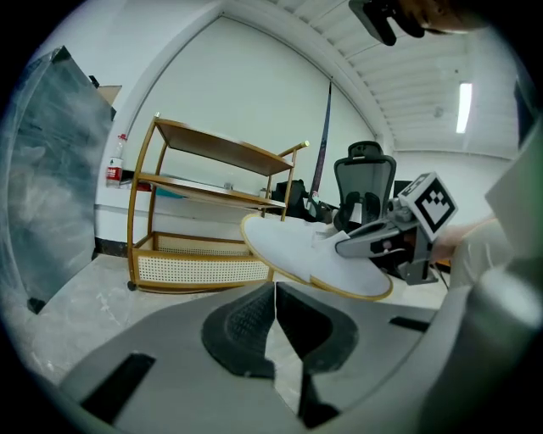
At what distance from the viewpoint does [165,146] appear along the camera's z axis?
50.1 centimetres

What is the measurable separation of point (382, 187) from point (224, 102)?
4.544ft

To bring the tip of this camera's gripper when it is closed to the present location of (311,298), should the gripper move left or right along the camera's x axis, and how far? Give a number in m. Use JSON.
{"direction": "right", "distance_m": 0.018}

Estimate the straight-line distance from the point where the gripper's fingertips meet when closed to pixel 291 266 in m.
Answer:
0.087

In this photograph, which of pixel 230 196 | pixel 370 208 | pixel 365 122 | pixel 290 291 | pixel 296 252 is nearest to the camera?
pixel 290 291

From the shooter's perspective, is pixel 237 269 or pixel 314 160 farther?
pixel 314 160

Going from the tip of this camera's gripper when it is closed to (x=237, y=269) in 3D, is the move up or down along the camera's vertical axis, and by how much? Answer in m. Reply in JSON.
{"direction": "down", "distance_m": 0.184}

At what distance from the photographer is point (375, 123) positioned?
186.6 cm

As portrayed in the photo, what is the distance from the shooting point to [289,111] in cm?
107.4

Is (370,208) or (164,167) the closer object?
(164,167)

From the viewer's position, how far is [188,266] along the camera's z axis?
0.433 metres

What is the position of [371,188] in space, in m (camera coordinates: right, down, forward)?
(0.792, -0.226, 0.859)

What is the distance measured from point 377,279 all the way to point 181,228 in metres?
0.851

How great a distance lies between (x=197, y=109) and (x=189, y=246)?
946mm

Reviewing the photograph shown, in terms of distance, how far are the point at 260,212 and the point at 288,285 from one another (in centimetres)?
79.4

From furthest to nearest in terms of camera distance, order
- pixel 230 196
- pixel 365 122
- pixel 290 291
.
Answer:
pixel 365 122 > pixel 230 196 > pixel 290 291

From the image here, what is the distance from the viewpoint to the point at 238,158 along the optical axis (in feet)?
2.050

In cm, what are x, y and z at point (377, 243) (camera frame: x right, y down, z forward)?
(15.2, 3.9, 15.2)

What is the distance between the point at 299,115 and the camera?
1139mm

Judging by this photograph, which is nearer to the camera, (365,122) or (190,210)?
(190,210)

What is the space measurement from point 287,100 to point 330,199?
4.150ft

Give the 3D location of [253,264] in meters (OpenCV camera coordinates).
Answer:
(-0.088, 0.228, 0.580)

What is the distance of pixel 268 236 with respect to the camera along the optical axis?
0.218m

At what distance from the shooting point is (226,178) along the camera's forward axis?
2.943ft

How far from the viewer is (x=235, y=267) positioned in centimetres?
53.5

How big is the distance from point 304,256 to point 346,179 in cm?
109.0

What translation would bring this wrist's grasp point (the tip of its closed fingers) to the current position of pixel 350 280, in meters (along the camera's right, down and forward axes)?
(0.117, 0.049, 0.062)
